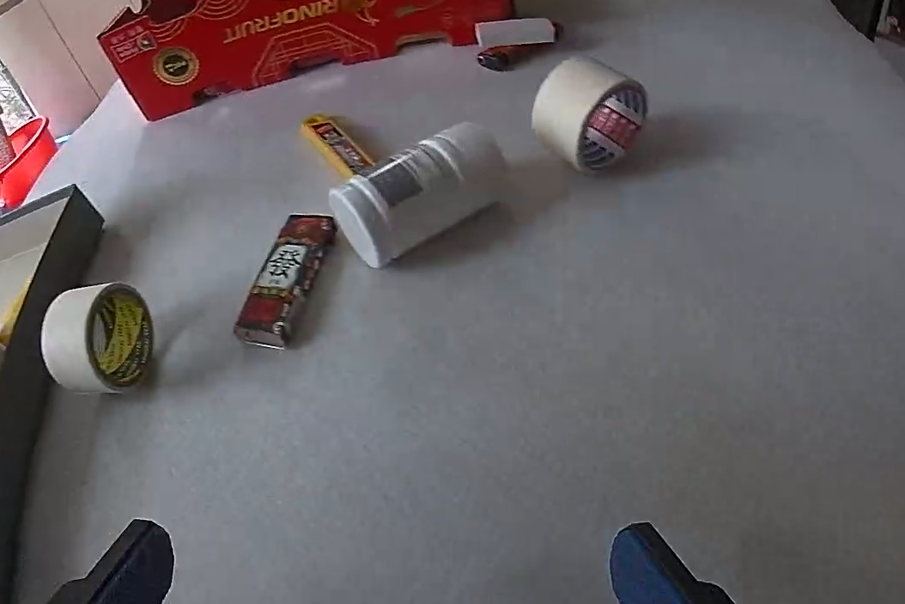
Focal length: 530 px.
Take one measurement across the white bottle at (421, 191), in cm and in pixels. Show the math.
Actual size ~ 3.8 cm
Endpoints: (399, 152), (445, 231)
Size in pixels = sqrt((445 - 399)**2 + (231 - 152)**2) = 91 px
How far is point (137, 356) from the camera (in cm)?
22.7
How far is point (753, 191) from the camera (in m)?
0.209
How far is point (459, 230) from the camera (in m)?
0.230
